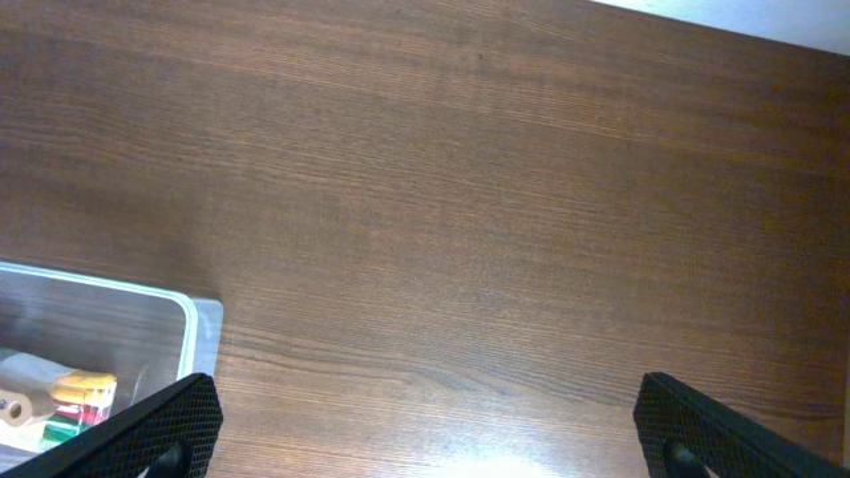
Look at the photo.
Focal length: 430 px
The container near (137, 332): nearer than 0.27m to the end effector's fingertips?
no
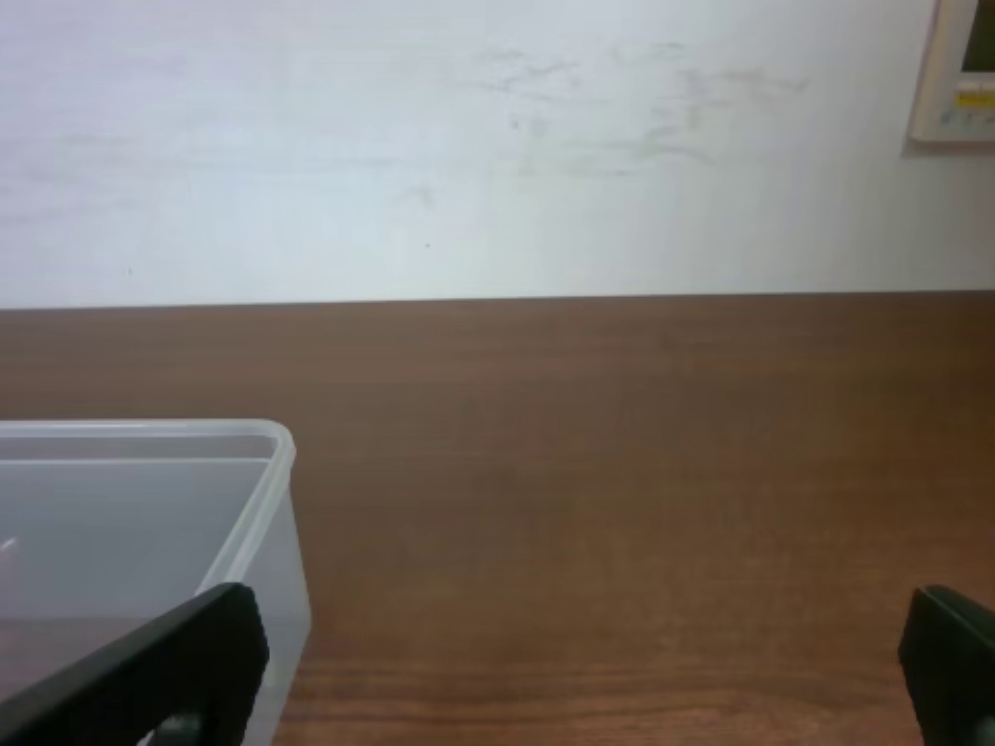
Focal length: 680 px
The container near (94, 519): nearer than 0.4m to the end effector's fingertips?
yes
